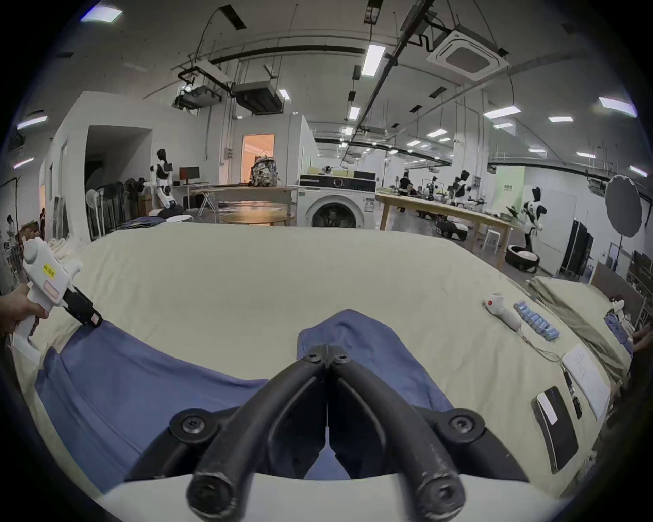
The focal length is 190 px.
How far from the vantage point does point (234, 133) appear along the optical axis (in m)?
5.178

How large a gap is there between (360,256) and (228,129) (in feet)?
22.299

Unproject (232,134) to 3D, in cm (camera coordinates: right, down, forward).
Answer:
(-315.8, -425.0, 506.5)

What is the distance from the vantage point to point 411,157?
22.777 feet

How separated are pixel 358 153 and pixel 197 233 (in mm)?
8150

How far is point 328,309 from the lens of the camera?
36.6 centimetres

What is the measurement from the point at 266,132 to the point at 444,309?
692.4 centimetres

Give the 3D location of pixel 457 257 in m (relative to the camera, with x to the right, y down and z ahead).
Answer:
(0.562, -0.014, 0.709)

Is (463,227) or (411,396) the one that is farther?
(463,227)

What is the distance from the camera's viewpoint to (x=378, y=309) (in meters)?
0.371

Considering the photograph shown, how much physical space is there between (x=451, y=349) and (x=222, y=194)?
1808 millimetres

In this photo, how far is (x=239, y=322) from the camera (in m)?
0.306

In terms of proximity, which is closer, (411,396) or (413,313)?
(411,396)

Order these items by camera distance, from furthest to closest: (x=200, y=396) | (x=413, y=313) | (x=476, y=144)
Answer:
1. (x=476, y=144)
2. (x=413, y=313)
3. (x=200, y=396)

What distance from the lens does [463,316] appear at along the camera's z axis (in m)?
0.345

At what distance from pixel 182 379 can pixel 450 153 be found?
32.381ft

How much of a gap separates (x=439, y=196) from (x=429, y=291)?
6.684 m

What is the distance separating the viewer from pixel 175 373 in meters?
0.184

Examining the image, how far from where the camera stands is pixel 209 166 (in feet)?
16.017

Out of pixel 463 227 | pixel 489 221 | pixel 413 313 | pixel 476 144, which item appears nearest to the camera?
pixel 413 313

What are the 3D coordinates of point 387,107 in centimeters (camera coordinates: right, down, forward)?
(276.8, -698.3, 667.7)

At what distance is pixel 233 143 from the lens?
17.483 ft

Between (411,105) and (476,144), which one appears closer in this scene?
(476,144)
